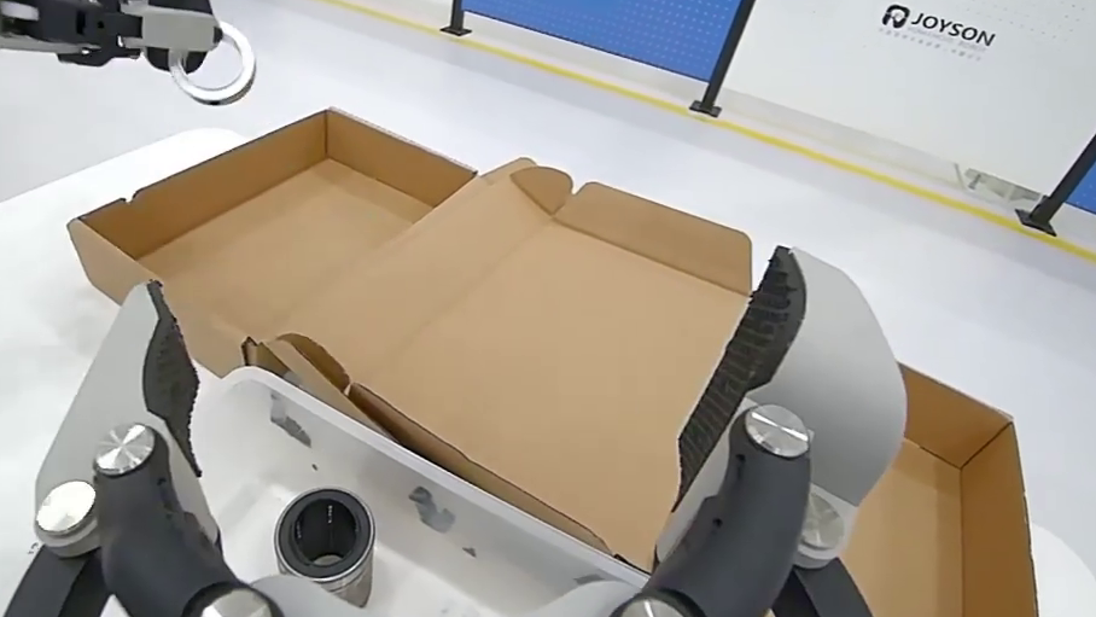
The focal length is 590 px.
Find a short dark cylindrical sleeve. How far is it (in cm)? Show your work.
Position in the image: (321, 548)
Edge pixels: (281, 515), (372, 558)
Size in the image = √((372 − 281)² + (558 − 515)²) = 101 px
True size ≈ 5.4 cm
Depth = focal length × true size / size in the image = 590 × 5.4 / 101 = 31.5 cm
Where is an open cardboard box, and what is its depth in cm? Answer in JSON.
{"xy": [477, 337], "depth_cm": 45.8}
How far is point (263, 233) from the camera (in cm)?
59.9
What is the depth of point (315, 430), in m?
0.346
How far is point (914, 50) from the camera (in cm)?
233.1
